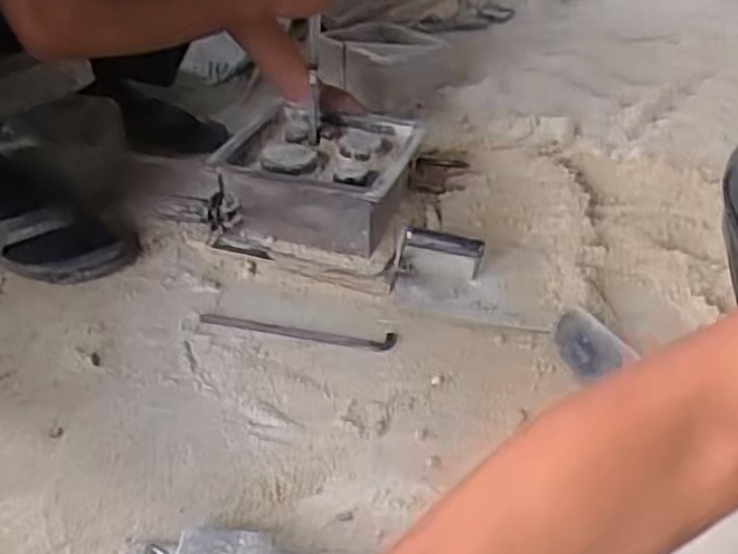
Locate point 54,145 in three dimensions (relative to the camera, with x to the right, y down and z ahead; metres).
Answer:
(-0.422, -0.176, 1.043)

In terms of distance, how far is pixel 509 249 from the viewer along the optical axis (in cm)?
105.5

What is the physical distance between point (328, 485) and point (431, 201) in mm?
484

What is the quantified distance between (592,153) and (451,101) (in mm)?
291

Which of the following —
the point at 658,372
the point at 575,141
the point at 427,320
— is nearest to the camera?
the point at 658,372

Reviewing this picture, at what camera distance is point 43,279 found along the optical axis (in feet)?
3.104

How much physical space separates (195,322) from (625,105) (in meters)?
0.897

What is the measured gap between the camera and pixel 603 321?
2.979 feet

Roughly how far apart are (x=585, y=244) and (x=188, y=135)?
66.6 centimetres

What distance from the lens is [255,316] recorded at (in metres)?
0.926

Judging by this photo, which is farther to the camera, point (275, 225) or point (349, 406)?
point (275, 225)

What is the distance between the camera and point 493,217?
3.603 ft

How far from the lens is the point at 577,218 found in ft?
3.555

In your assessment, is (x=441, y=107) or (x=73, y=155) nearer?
(x=73, y=155)

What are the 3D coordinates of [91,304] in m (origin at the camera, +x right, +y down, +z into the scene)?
(-0.329, 0.032, 0.921)

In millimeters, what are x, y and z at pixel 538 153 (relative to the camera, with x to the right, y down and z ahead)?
(260, -190, 1194)

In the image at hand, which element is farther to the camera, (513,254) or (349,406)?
(513,254)

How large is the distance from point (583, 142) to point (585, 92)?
205mm

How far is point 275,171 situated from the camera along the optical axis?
96.2cm

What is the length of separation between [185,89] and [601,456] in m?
1.105

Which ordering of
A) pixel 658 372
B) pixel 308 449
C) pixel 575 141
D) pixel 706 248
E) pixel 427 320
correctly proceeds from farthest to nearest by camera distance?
pixel 575 141 > pixel 706 248 > pixel 427 320 > pixel 308 449 > pixel 658 372

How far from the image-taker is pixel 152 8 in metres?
0.853

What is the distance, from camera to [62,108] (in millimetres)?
1067
